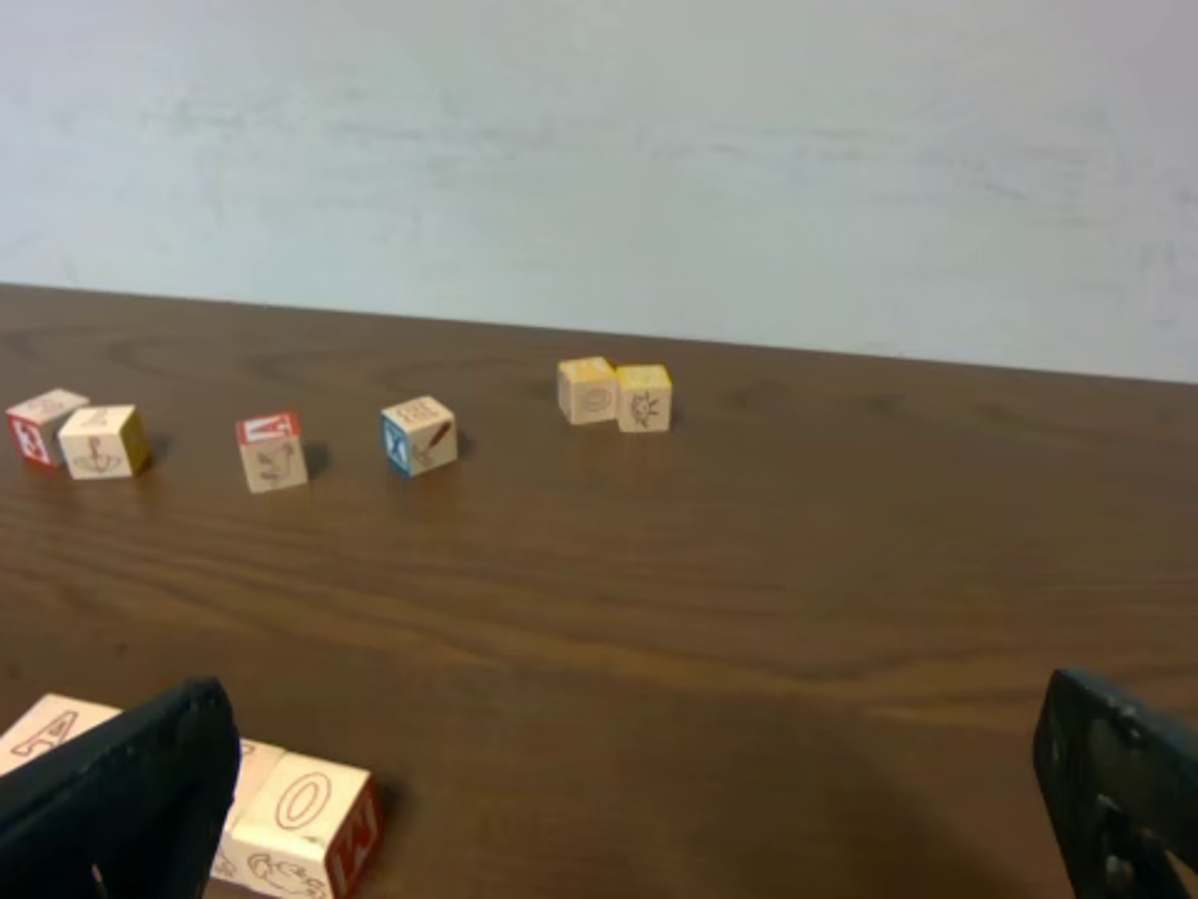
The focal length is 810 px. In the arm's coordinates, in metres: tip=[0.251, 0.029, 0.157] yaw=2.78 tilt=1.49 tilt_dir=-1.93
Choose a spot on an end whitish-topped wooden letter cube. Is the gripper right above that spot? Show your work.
End whitish-topped wooden letter cube: pixel (103, 438)
Where the gripper would land: below the image
Gap right in the image ≈ -0.269 m
Gap up in the image ≈ 0.299 m
Image right, in the arm's axes = (cos(yaw), sin(yaw)) = (cos(2.78), sin(2.78)) = (-0.935, 0.354)
Image up, in the arm's axes = (-sin(yaw), cos(yaw)) = (-0.354, -0.935)
Move = gap right · image right + gap up · image up = -0.269 · (-0.935, 0.354) + 0.299 · (-0.354, -0.935) = (0.146, -0.375) m
New position = tip + move = (0.251, 0.029) + (0.146, -0.375) = (0.397, -0.346) m
Distance to move = √(0.146² + (-0.375)²) = 0.402 m
Lined up (within 0.02 m)? 0.402 ≥ 0.02, so no
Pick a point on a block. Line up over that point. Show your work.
Block: pixel (418, 423)
Where the gripper would land: below the image
Gap right in the image ≈ -0.108 m
Gap up in the image ≈ 0.317 m
Image right, in the arm's axes = (cos(yaw), sin(yaw)) = (cos(2.78), sin(2.78)) = (-0.935, 0.354)
Image up, in the arm's axes = (-sin(yaw), cos(yaw)) = (-0.354, -0.935)
Move = gap right · image right + gap up · image up = -0.108 · (-0.935, 0.354) + 0.317 · (-0.354, -0.935) = (-0.011, -0.335) m
New position = tip + move = (0.251, 0.029) + (-0.011, -0.335) = (0.240, -0.306) m
Distance to move = √((-0.011)² + (-0.335)²) = 0.335 m
Lined up before the move (within 0.02 m)? 0.335 ≥ 0.02, so no
